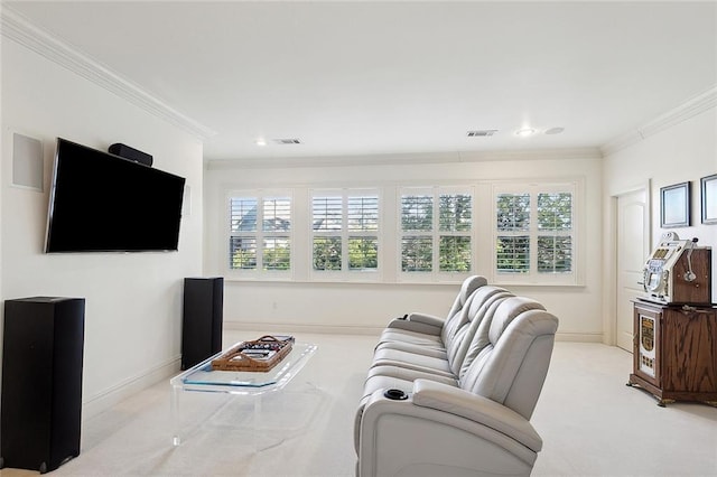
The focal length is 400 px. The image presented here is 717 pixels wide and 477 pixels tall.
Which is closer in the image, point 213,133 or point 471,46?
point 471,46

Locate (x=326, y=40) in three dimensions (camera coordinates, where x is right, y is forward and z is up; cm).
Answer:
(-20, 259, 127)

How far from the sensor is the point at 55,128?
2.71 meters

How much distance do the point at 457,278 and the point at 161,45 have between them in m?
4.47

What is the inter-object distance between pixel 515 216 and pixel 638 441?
11.3 ft

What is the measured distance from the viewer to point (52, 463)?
223 centimetres

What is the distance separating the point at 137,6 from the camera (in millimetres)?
2236

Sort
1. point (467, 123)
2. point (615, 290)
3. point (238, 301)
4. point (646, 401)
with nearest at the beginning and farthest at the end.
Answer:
point (646, 401), point (467, 123), point (615, 290), point (238, 301)

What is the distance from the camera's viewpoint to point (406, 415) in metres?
1.76

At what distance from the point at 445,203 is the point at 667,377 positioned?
3.25 metres

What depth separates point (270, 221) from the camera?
6191mm

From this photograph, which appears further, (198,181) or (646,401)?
(198,181)

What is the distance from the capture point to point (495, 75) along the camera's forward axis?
3.07 meters

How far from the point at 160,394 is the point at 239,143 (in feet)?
10.3

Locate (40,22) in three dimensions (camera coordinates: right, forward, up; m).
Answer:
(-1.91, 2.42, 1.30)

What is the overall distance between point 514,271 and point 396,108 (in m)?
3.05

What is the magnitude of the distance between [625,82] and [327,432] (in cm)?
349

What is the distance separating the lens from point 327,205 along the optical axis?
6043 millimetres

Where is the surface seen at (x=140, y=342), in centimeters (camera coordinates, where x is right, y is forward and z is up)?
(-191, 354, -91)

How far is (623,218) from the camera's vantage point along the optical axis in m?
5.02

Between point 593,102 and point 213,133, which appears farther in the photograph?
point 213,133

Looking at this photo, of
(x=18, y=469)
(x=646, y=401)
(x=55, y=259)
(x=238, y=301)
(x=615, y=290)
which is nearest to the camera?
(x=18, y=469)

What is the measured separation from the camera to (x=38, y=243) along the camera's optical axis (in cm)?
257
